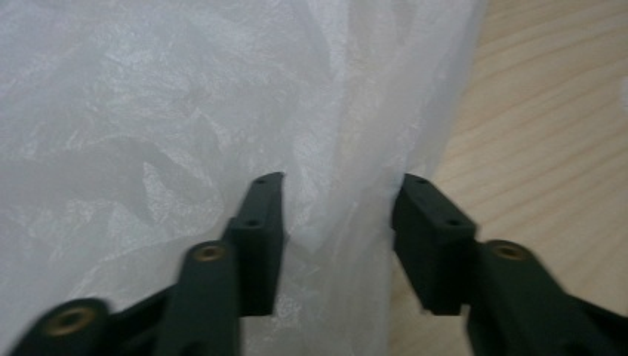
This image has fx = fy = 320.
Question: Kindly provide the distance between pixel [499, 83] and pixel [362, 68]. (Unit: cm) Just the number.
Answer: 6.9

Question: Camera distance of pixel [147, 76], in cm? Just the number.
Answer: 14.0

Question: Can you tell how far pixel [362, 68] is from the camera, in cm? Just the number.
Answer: 15.8

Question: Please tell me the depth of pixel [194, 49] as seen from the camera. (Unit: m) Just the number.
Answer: 0.154

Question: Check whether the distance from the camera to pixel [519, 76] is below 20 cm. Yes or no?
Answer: Yes.

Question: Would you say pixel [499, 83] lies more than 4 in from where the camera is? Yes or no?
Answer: Yes.

